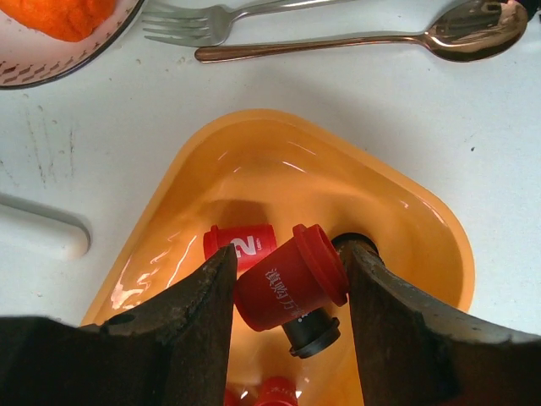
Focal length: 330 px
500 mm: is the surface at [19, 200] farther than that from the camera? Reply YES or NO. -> NO
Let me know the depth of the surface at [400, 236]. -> 213 mm
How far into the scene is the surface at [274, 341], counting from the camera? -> 226 mm
